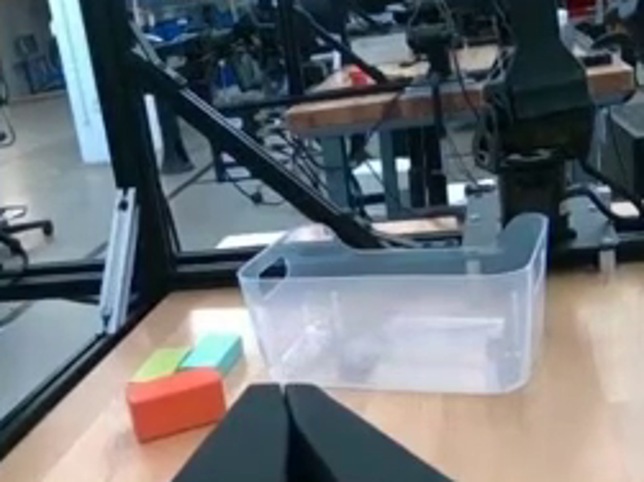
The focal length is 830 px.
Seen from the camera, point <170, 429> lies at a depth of 52.5 cm.
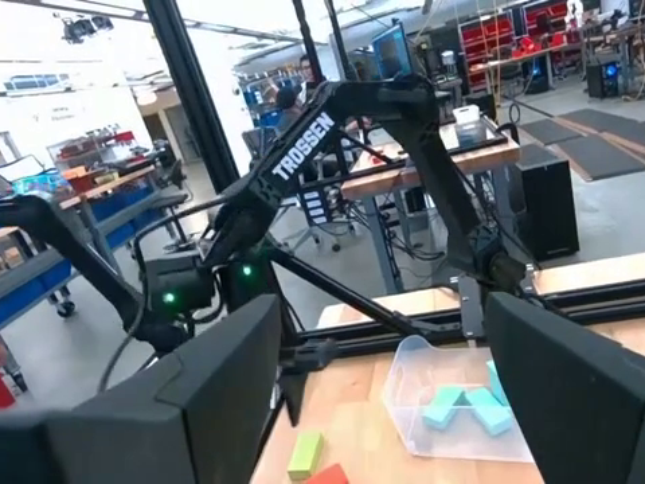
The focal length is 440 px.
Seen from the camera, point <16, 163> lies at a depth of 351.9 cm.
